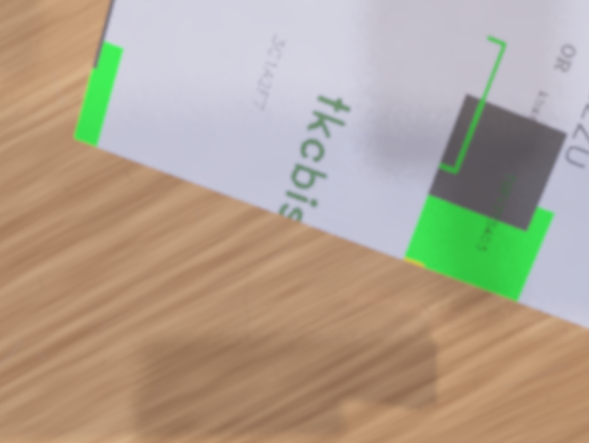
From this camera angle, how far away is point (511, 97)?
212 millimetres

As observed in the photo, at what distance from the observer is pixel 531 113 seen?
21.1cm

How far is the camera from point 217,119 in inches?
8.74

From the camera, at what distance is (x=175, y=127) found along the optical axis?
0.733ft

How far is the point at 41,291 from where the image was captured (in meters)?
0.23

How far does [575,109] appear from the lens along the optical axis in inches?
8.26

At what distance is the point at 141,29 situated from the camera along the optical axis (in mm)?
222

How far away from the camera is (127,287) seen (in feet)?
0.75

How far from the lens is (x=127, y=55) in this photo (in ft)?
0.73
